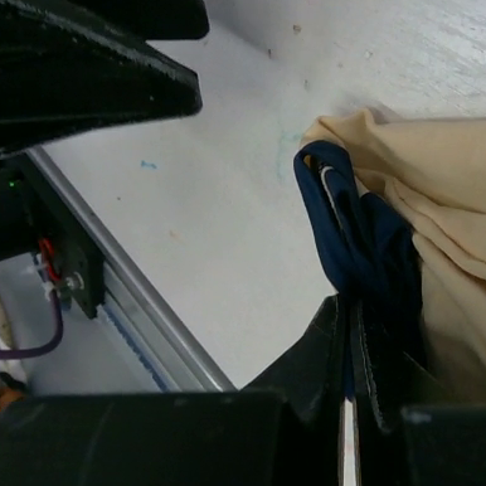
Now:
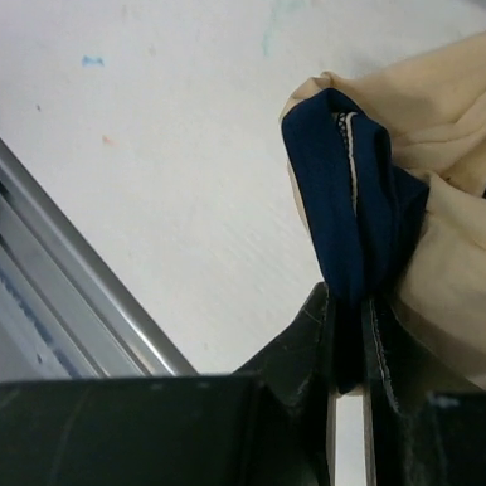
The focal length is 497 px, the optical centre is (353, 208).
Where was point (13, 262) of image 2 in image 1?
[126, 318]
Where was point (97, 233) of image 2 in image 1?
[181, 307]
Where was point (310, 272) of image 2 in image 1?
hidden
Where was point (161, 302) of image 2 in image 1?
[239, 372]
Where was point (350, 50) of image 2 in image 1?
hidden
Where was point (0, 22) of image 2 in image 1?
hidden
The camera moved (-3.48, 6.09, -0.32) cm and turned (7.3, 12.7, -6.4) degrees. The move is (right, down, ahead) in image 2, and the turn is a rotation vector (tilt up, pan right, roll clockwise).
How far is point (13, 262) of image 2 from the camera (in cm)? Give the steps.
Match in image 1: (126, 318)
Lens distortion: too large to triangulate
Depth by eye ≈ 28.2 cm
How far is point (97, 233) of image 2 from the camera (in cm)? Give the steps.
Match in image 1: (181, 307)
Lens distortion: small
Without the rotation = (181, 307) rotated by (-7.3, -12.7, 6.4) degrees = (20, 361)
Disparity in y = 361 − 233 = 128 px
Pixels from centre = 361 − 208 = 153 px
Depth = (focal length × move down − pixels from centre × move ahead) / disparity = (497 × 6.09 − 153 × (-0.32)) / 128 = (3026.73 − (-48.96)) / 128 = 3075.69 / 128 = 24.0 cm
